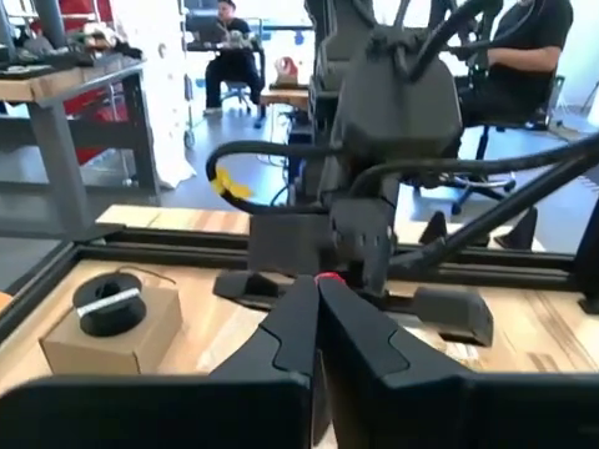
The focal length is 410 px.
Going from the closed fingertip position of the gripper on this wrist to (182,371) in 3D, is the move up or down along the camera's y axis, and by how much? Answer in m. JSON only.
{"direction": "down", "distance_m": 0.138}

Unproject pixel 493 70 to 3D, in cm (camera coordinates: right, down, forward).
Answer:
(99.4, -79.2, 211.9)

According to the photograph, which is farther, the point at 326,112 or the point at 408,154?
the point at 326,112

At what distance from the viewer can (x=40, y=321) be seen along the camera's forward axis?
48.2cm

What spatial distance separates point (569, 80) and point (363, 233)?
4676 millimetres

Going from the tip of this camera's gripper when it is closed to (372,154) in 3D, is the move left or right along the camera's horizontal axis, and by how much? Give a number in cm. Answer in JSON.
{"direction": "right", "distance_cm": 3.4}

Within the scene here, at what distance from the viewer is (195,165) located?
3170mm

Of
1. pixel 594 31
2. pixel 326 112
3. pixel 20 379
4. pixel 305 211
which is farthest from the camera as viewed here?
pixel 594 31

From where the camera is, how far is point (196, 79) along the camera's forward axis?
3.97m

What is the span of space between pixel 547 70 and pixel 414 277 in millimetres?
1968

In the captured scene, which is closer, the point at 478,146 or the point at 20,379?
the point at 20,379

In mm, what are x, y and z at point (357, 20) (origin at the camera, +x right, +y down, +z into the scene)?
(49, -175, 349)

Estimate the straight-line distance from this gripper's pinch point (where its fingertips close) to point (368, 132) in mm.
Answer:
125

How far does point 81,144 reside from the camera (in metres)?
1.71

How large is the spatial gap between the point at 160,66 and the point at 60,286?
2.58m

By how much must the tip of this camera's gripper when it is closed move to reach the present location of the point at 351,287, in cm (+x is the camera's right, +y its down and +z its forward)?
(2.6, 1.8, 13.4)

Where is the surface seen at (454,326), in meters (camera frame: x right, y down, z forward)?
(0.078, 0.051, 0.206)

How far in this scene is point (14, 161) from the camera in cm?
317.6

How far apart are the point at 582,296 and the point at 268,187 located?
8.065 ft

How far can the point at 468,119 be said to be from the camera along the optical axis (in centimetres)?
228.2

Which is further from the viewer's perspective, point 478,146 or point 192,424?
point 478,146

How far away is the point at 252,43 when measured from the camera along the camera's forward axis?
3.65m

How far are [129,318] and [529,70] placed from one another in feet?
7.50

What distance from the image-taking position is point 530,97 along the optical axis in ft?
6.99

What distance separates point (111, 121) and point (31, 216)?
1.701 ft

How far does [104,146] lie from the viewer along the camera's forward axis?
67.63 inches

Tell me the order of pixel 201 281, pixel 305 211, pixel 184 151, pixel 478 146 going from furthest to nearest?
1. pixel 184 151
2. pixel 478 146
3. pixel 201 281
4. pixel 305 211
